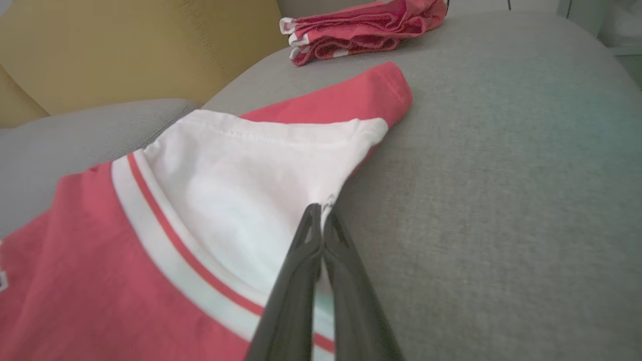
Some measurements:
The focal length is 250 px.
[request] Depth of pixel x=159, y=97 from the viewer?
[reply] 596 mm
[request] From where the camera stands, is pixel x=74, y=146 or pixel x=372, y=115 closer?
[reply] pixel x=372, y=115
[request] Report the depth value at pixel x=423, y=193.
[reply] 125 mm
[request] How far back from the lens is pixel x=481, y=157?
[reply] 134 mm
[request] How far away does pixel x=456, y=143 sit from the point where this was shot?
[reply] 145 mm
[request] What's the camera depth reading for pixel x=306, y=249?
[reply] 79 mm
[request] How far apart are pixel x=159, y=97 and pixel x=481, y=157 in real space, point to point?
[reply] 705 mm
